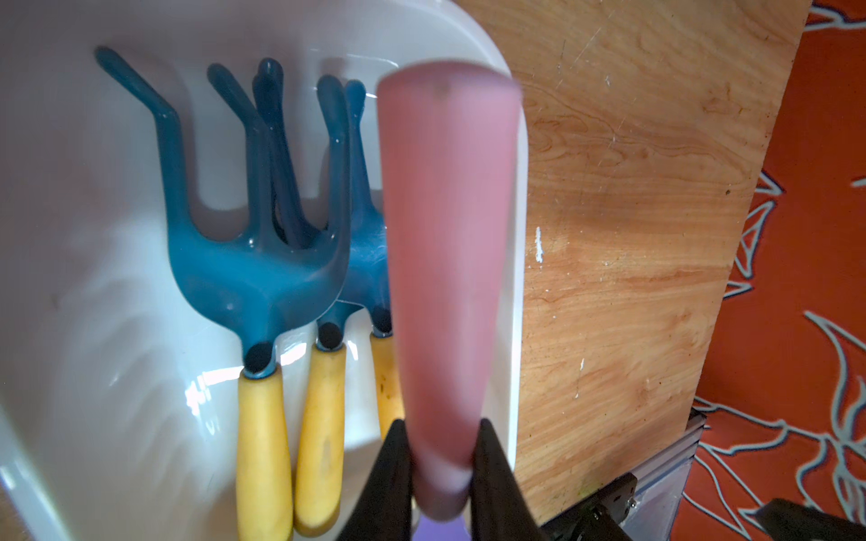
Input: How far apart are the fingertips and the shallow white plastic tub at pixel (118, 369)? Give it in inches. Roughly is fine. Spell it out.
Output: Six inches
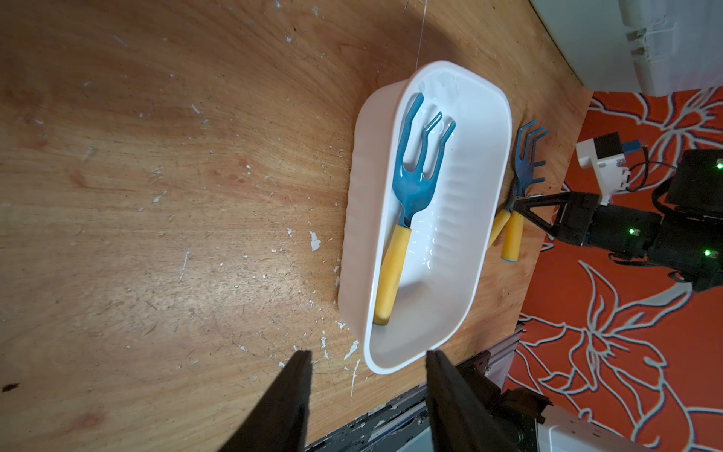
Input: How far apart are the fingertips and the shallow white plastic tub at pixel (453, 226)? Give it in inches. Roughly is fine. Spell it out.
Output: Nine inches
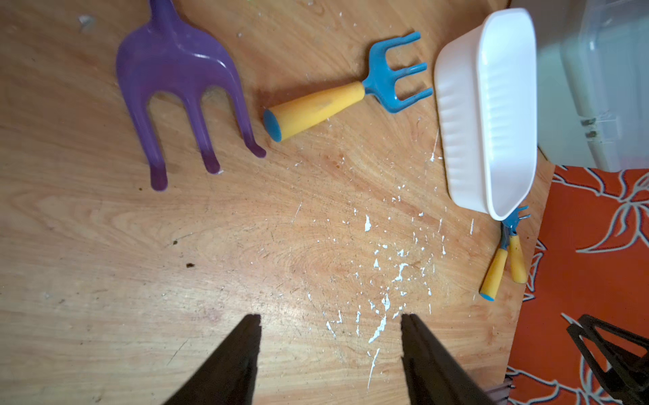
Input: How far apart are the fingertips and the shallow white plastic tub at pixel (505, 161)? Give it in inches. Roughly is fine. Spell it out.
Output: Seventeen inches
